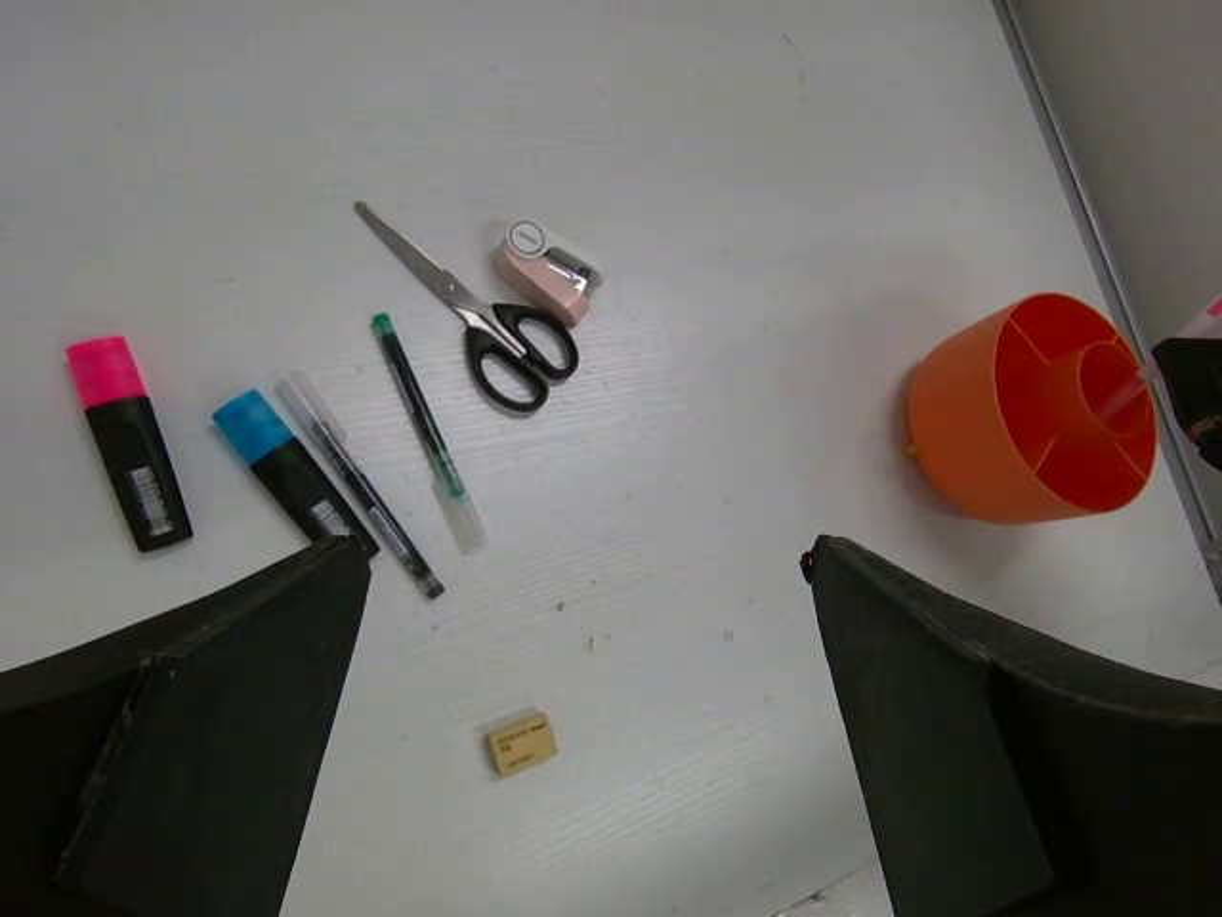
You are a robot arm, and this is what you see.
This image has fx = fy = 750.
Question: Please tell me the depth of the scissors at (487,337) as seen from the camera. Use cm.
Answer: Maybe 43.4 centimeters.

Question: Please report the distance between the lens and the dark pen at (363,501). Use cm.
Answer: 39.0 centimeters from the camera.

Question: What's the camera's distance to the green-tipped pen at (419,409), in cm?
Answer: The depth is 41.1 centimeters.

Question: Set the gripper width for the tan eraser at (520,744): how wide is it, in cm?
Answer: 3.6 centimeters

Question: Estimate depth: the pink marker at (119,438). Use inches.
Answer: Its depth is about 13.7 inches.

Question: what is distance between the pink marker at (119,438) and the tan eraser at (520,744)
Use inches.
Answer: Roughly 9.7 inches.

